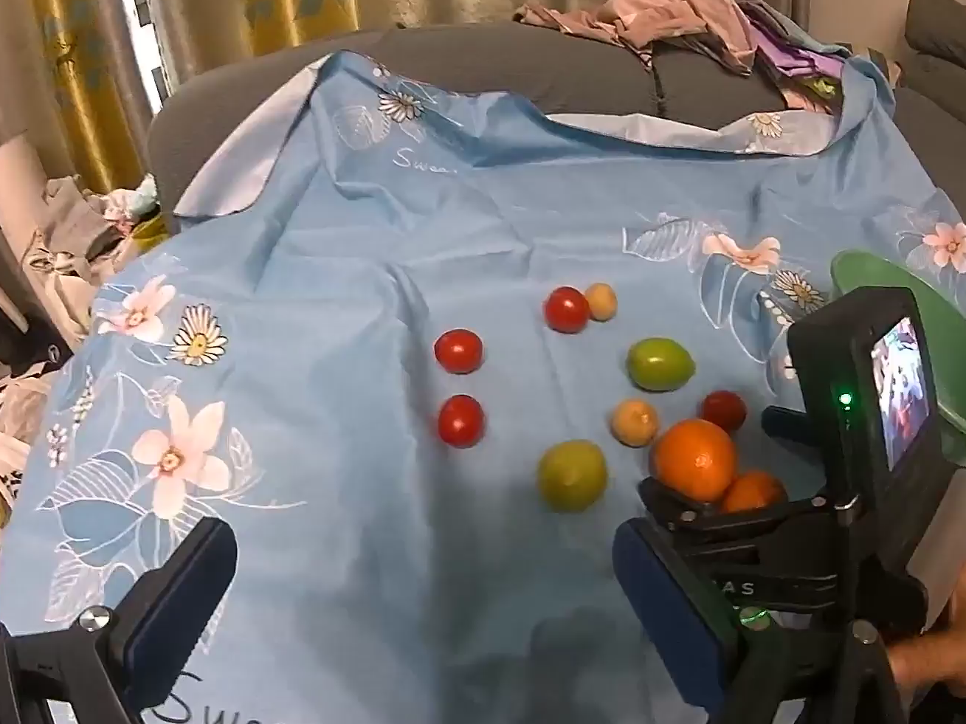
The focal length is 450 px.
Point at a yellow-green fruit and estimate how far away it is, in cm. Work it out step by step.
Pixel: (574, 475)
Opposite edges: (572, 440), (572, 511)
Size in pixels = 511 - 440 = 71 px
Physical size ~ 3.4 cm
Distance from the camera = focal length * physical size / size in pixels = 450 * 3.4 / 71 = 21.5 cm
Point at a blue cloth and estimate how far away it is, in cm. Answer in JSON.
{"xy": [410, 618], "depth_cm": 18.2}
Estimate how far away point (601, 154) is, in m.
0.541
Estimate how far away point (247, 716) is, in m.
0.151
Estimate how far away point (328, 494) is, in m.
0.235
